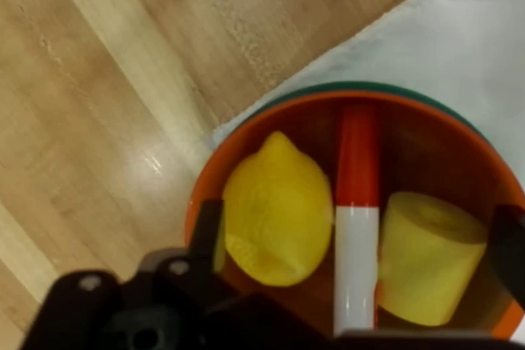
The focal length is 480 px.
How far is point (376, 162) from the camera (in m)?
0.176
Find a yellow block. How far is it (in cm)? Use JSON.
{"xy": [436, 267], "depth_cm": 16.9}
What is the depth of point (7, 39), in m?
0.223
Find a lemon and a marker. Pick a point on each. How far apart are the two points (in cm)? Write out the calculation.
Lemon: at (278, 211), depth ≈ 16.9 cm
Marker: at (356, 261), depth ≈ 17.2 cm
Gap in the image plane ≈ 3.3 cm
Depth gap = 17.2 − 16.9 = 0.3 cm
Distance = √(gap in the image plane² + depth gap²) = √(3.3² + 0.3²) = 3.3 cm
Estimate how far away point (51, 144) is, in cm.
24.1
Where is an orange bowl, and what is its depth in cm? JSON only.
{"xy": [416, 135], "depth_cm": 18.4}
